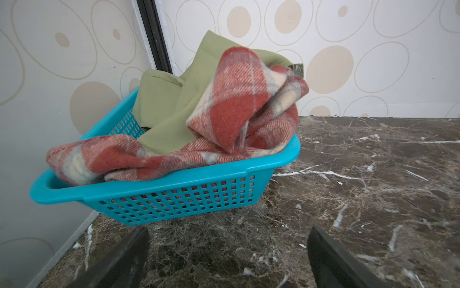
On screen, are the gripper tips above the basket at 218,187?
no
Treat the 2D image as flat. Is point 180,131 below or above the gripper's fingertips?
above
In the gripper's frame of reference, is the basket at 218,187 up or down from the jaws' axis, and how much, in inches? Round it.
down: 1 inch
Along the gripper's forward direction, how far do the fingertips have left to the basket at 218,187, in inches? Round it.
approx. 3 inches
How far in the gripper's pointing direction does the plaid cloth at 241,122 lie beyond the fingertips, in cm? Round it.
approx. 6 centimeters
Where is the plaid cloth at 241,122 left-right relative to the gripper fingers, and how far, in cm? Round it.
1 centimeter to the right
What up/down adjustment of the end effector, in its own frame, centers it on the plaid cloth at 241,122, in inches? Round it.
up: 2 inches
